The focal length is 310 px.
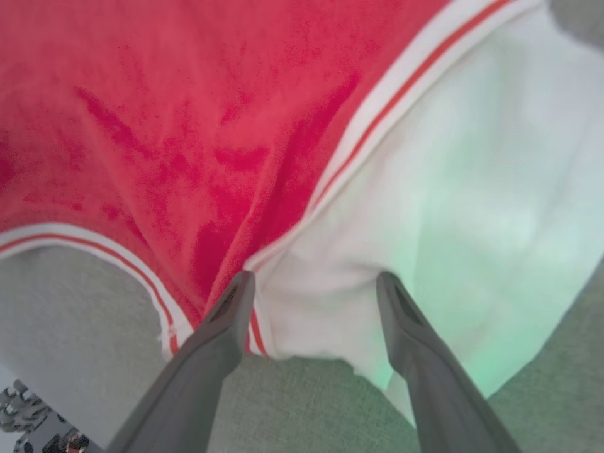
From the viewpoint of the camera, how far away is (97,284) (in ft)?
0.53

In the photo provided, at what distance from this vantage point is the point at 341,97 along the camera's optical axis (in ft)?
0.35

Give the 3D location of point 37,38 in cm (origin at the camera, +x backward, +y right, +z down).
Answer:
(-16.4, -14.4, -10.2)

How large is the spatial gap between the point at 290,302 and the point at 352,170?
2.10 inches

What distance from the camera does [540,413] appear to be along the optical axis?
3.80 inches

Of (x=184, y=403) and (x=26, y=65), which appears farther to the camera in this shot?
(x=26, y=65)

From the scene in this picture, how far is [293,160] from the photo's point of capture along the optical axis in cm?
11.6

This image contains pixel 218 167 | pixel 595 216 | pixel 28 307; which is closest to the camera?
pixel 595 216

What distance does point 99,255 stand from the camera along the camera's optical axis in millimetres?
155

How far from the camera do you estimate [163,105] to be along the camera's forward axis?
0.14m

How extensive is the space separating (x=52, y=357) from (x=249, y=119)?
180 mm

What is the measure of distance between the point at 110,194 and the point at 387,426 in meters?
0.16

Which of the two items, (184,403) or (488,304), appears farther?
(488,304)

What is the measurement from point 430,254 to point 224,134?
0.09m

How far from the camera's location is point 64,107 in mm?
161

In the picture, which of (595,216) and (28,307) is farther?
(28,307)

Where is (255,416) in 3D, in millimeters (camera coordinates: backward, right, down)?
(-131, -20, 81)

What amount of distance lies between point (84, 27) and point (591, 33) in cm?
21.3

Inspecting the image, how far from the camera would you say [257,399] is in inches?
5.13

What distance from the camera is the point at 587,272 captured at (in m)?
0.09

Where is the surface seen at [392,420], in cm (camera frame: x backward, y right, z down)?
(-11.2, 3.3, 7.1)

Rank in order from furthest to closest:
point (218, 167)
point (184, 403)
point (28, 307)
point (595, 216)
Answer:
1. point (28, 307)
2. point (218, 167)
3. point (595, 216)
4. point (184, 403)

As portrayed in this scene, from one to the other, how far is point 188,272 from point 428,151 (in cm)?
10.3
